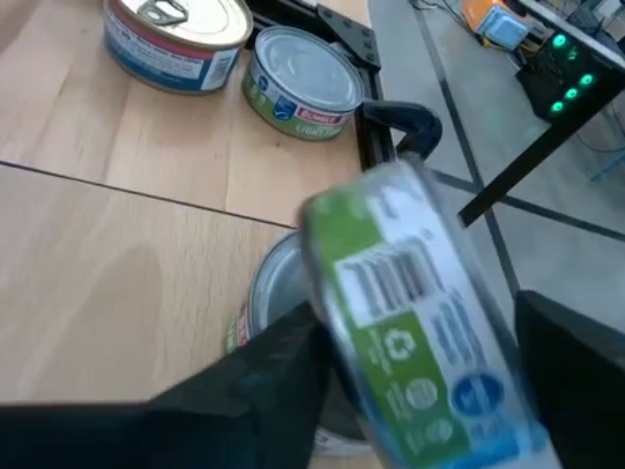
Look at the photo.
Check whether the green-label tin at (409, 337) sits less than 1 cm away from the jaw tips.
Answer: No
